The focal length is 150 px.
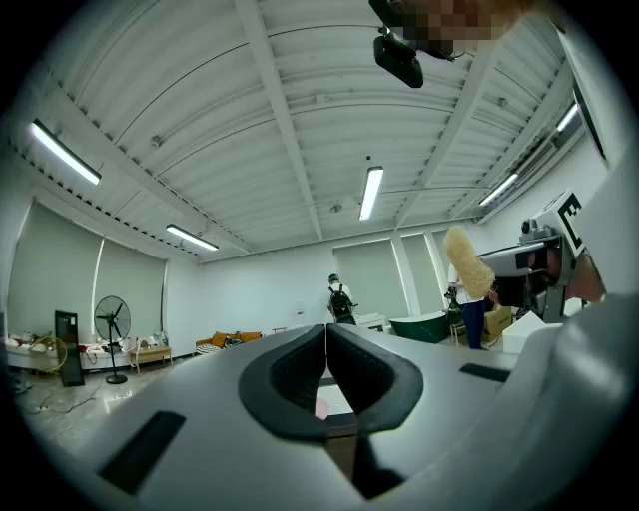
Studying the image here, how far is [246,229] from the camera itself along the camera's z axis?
2.842 m

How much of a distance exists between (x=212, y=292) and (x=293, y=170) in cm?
368.7

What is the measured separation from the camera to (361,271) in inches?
136.97

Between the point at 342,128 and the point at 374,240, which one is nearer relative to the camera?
the point at 342,128

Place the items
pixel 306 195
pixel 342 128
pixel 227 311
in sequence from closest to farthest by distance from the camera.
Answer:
pixel 342 128 → pixel 306 195 → pixel 227 311

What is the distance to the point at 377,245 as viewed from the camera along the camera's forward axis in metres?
3.674

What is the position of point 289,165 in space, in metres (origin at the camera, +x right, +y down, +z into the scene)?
(-0.376, -1.034, 1.629)

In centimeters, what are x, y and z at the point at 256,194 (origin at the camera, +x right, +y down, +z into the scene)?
(-92.9, -83.2, 199.2)

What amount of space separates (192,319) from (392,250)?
554.4 cm

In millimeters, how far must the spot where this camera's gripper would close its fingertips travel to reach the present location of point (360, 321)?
2920

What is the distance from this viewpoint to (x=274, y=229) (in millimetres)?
3039

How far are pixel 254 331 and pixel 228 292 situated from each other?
3.890 feet

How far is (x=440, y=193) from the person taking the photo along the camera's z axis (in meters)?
2.468

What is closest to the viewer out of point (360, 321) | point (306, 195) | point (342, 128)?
point (342, 128)

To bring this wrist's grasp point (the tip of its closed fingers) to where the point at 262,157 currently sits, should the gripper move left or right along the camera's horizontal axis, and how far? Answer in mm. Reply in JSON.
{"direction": "left", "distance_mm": 661}

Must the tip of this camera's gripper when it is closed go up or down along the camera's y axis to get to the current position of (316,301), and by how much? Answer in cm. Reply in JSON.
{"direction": "down", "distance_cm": 106.1}

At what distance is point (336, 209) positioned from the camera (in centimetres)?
209.9

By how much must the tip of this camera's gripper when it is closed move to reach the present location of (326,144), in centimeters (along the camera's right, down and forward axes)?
(6.1, -122.9, 132.6)

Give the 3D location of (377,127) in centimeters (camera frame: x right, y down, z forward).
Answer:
(60.2, -131.4, 125.8)

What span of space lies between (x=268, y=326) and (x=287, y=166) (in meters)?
3.201

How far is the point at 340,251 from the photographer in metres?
3.667

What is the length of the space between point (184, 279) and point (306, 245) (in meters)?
3.324

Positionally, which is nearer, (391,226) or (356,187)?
(356,187)

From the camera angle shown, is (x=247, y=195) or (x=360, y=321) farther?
(x=360, y=321)

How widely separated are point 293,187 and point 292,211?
0.586 m

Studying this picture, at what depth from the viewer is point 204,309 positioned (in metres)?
3.247

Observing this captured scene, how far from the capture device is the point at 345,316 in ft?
6.957
